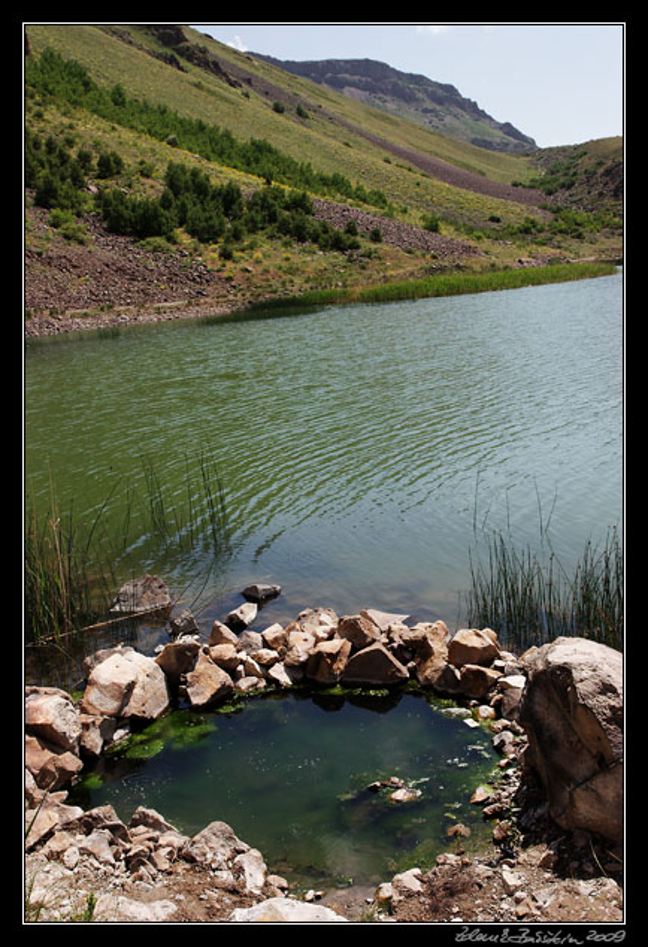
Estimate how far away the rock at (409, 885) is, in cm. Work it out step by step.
Opposite edges: (392, 883), (422, 883)
Actual span ≈ 19.6 cm
Apparent span = 422 − 392 = 30 px
Focal length ≈ 740 px
Depth = focal length × actual span ÷ apparent span = 740 × 19.6 ÷ 30 = 483.5 cm
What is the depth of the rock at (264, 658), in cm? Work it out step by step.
Opposite edges: (249, 656), (279, 656)
Actual span ≈ 33.1 cm
Apparent span = 279 − 249 = 30 px
Depth = focal length × actual span ÷ apparent span = 740 × 33.1 ÷ 30 = 816.5 cm
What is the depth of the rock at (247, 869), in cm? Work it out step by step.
Opposite edges: (249, 848), (249, 894)
Actual span ≈ 30.9 cm
Apparent span = 894 − 848 = 46 px
Depth = focal length × actual span ÷ apparent span = 740 × 30.9 ÷ 46 = 497.1 cm
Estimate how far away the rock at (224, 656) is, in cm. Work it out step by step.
Opposite edges: (209, 658), (239, 658)
Actual span ≈ 32.4 cm
Apparent span = 239 − 209 = 30 px
Depth = focal length × actual span ÷ apparent span = 740 × 32.4 ÷ 30 = 799.2 cm
